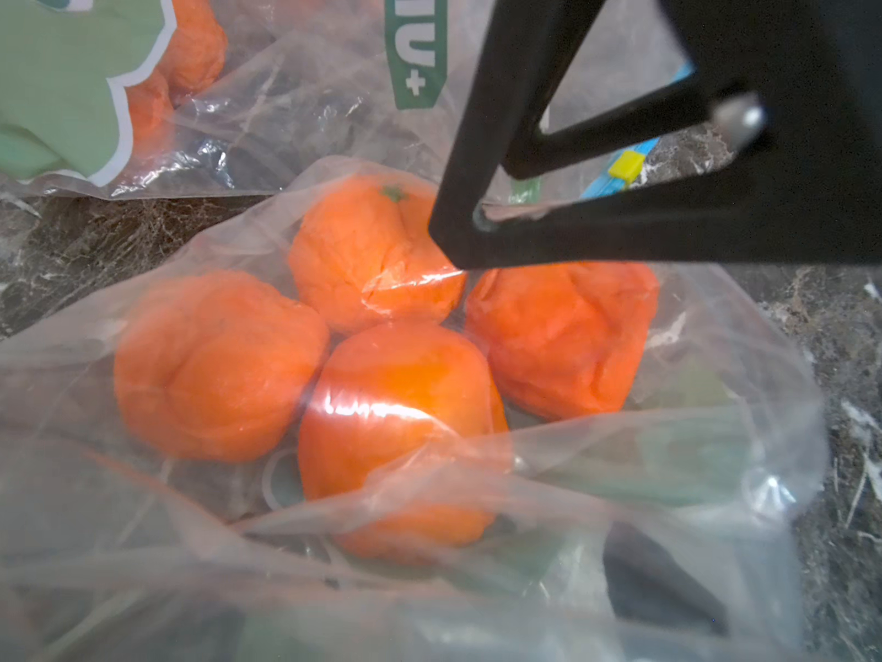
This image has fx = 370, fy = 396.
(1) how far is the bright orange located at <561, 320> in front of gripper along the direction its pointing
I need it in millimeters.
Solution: 51
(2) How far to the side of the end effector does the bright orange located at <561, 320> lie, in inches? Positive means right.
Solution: 1.8
